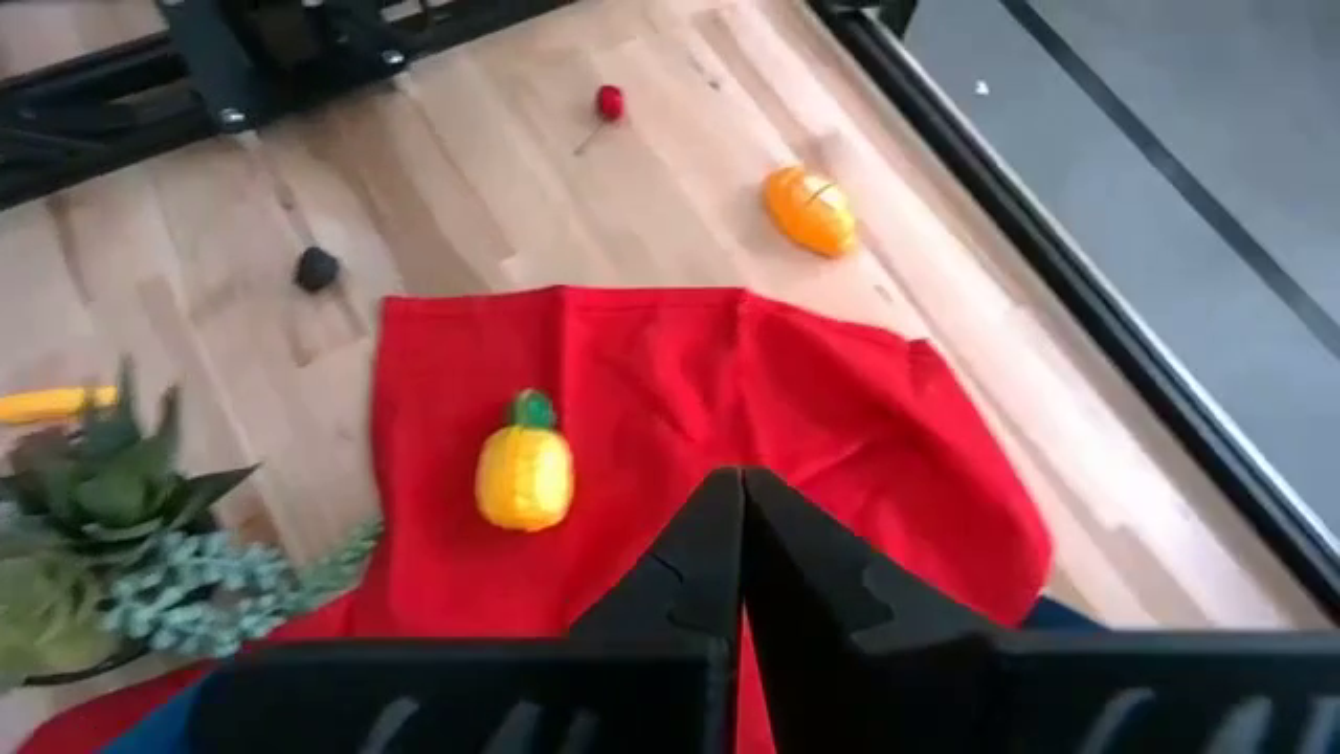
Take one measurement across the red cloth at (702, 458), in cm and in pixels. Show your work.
Physical size ≈ 35.8 cm
Edges: (375, 464), (1001, 454)
Apparent size = sqrt((1001 - 375)^2 + (464 - 454)^2) = 626 px
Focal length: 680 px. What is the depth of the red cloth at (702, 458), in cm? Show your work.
Distance = focal length * physical size / apparent size = 680 * 35.8 / 626 = 38.9 cm
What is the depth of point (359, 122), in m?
0.459
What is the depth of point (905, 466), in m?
0.407
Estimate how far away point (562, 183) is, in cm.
46.0
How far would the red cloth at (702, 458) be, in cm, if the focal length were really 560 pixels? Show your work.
Distance = focal length * physical size / apparent size = 560 * 35.8 / 626 = 32.0 cm
